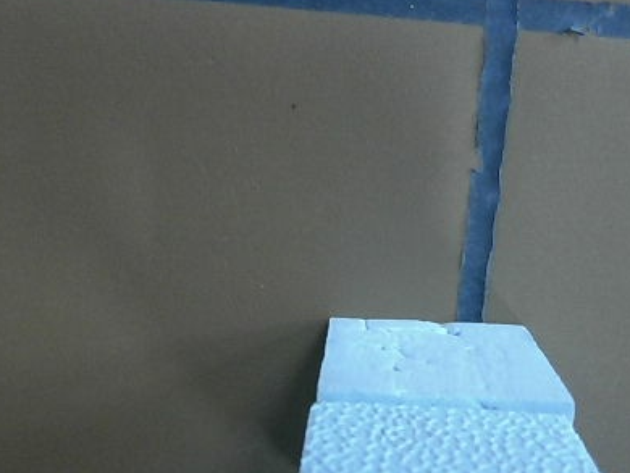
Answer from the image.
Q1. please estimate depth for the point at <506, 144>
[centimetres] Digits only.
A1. 21.9

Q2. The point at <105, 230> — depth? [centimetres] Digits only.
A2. 22.8

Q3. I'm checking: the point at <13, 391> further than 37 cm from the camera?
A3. no

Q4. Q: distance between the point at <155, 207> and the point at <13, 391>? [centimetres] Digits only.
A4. 7.2

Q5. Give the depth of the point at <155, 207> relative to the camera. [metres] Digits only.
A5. 0.227

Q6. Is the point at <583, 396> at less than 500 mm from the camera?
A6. yes

